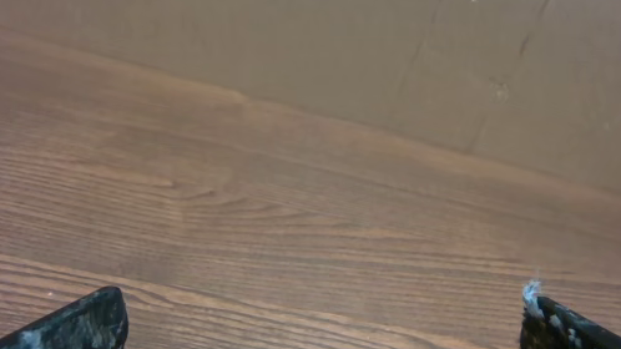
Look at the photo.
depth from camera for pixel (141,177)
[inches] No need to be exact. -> 15 in
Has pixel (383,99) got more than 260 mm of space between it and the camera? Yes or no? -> Yes
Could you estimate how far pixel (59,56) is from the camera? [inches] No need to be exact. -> 22 in
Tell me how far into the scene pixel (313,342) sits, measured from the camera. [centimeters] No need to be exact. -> 28 cm
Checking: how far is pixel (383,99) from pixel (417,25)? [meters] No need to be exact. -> 0.12 m
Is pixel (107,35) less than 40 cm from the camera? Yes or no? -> No
